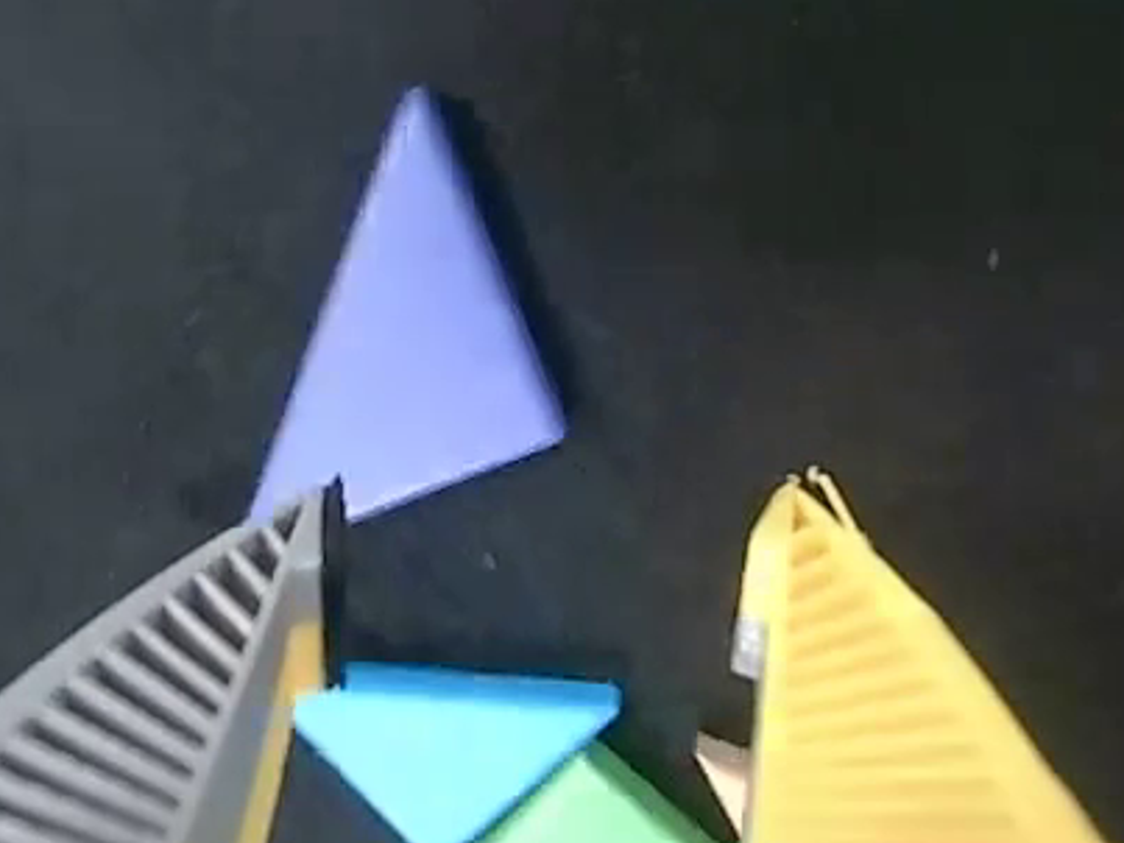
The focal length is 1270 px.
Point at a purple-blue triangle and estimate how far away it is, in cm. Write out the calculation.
Position in the image: (425, 336)
Opposite edges: (326, 295), (572, 386)
Size in pixels = √((572 - 326)² + (386 - 295)²) = 262 px
Physical size ≈ 3.3 cm
Distance from the camera = focal length × physical size / size in pixels = 1270 × 3.3 / 262 = 16.0 cm
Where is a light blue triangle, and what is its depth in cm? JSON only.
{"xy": [444, 746], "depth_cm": 16.0}
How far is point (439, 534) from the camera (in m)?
0.17
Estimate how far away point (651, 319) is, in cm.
15.6
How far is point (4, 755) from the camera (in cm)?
9.0
